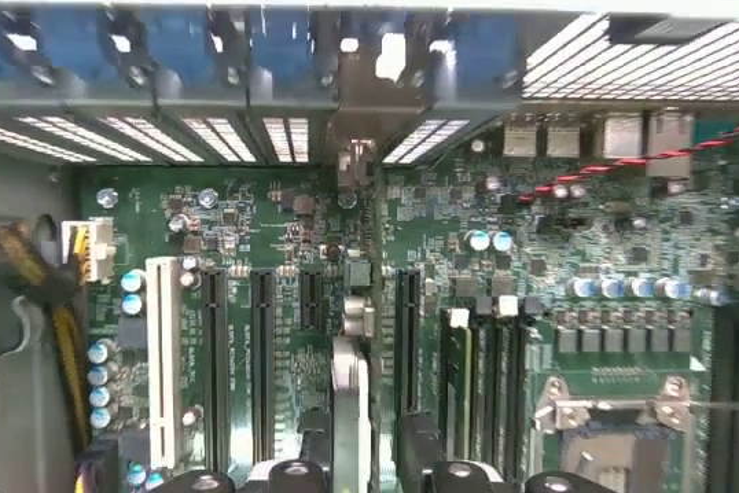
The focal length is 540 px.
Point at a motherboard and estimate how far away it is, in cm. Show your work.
Pixel: (547, 297)
Edges: (91, 374), (713, 338)
Apparent size = √((713 − 91)² + (374 − 338)²) = 623 px
True size ≈ 27.3 cm
Distance = focal length × true size / apparent size = 540 × 27.3 / 623 = 23.7 cm
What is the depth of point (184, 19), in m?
0.101
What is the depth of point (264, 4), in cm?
7.9
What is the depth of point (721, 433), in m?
0.244
